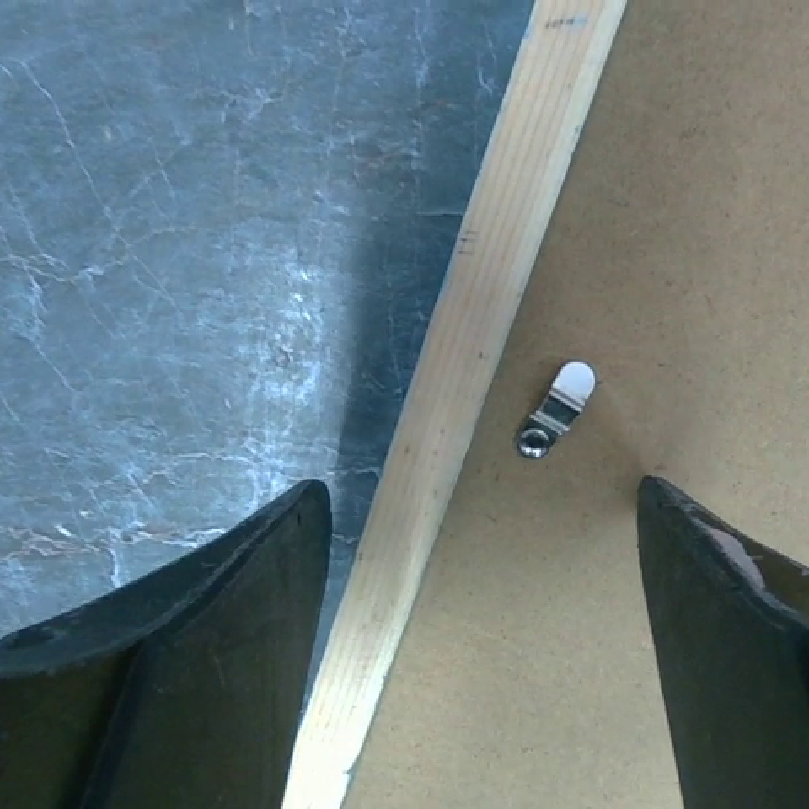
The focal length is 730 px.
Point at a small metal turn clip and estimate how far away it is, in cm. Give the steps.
Location: (557, 408)
Edge pixels: (527, 457), (586, 365)
Apparent span = √((586 − 527)² + (457 − 365)²) = 109 px
Actual span ≈ 2.3 cm
Depth = focal length × actual span ÷ apparent span = 730 × 2.3 ÷ 109 = 15.4 cm
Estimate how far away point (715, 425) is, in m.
0.152
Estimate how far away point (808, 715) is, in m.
0.070
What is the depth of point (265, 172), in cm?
14.3
